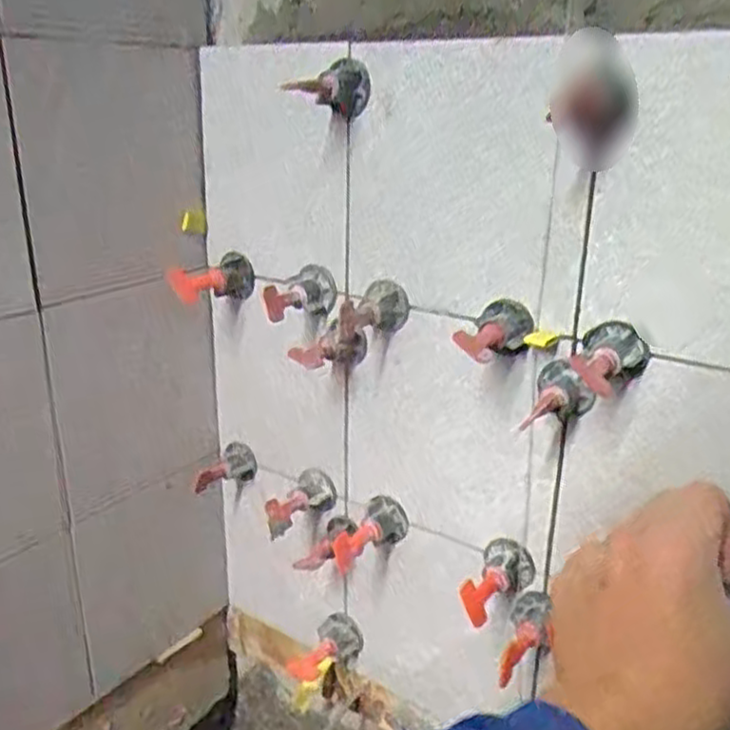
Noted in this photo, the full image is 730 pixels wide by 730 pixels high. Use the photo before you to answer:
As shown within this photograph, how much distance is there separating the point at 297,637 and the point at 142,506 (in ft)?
0.61

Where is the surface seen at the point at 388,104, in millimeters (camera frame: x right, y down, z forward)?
(13, -148, 420)

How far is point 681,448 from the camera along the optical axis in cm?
38.5

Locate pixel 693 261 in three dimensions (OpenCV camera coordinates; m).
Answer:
(0.159, -0.050, 0.359)

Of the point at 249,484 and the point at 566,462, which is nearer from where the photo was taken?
the point at 566,462

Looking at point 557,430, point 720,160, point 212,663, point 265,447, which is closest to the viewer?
point 720,160

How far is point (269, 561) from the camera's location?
631 millimetres

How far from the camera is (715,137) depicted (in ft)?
1.13

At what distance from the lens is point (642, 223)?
368 mm

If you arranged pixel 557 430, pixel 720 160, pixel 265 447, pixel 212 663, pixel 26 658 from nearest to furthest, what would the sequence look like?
1. pixel 720 160
2. pixel 557 430
3. pixel 26 658
4. pixel 265 447
5. pixel 212 663

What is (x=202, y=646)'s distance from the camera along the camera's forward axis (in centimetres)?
61.6

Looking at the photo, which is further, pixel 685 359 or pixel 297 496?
pixel 297 496

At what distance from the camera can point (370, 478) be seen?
0.52 meters

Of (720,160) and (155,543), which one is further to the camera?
(155,543)

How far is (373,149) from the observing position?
17.13 inches

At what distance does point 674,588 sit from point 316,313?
26.8 cm

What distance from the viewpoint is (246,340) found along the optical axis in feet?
1.62

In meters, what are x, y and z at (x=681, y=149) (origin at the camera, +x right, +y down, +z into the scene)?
(0.151, -0.103, 0.352)

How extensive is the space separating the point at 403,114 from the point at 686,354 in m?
0.20

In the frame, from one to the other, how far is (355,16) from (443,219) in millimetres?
176

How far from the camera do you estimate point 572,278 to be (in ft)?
1.28

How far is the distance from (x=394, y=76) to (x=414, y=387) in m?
0.19

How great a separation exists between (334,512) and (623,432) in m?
0.23
